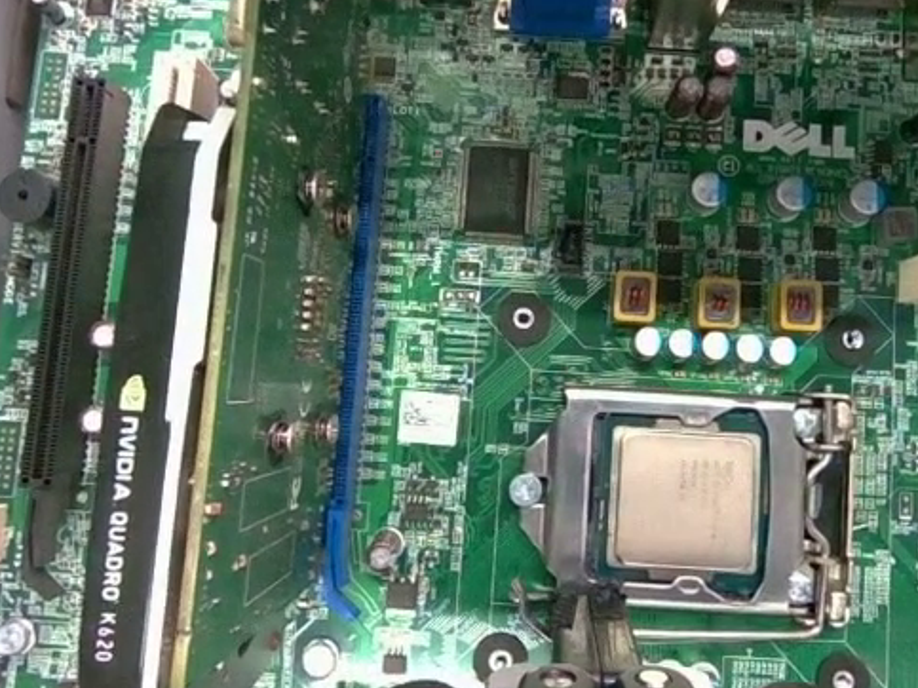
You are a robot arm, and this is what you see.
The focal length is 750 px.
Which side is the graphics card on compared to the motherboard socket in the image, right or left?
Left.
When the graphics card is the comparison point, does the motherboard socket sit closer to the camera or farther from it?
Farther.
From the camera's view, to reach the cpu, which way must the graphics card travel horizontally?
Right.
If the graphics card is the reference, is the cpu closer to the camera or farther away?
Farther.
